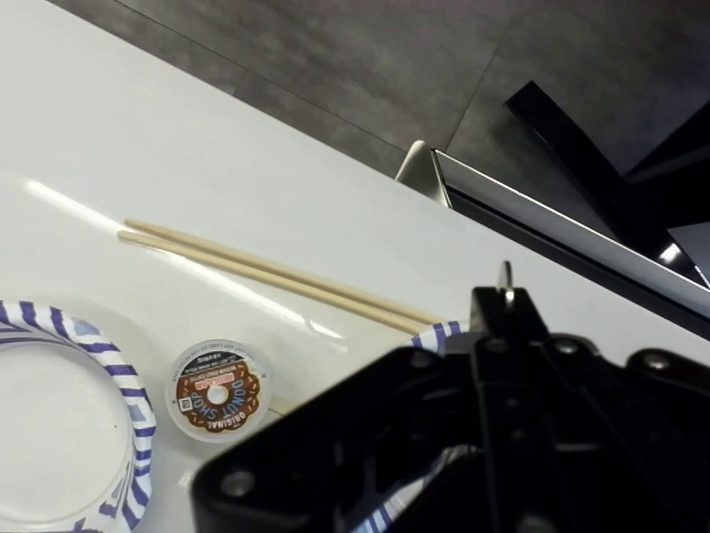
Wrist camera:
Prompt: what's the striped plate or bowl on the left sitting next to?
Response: It's next to a round coffee pod with a donut printed on its lid.

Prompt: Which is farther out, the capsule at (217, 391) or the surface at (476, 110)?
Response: the surface at (476, 110)

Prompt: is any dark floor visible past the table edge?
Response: Yes, dark grey floor tiles show beyond the table edge.

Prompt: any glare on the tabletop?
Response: Yes, a bright streak of reflected light runs across the white surface near the chopsticks.

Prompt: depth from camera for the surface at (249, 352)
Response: 270 mm

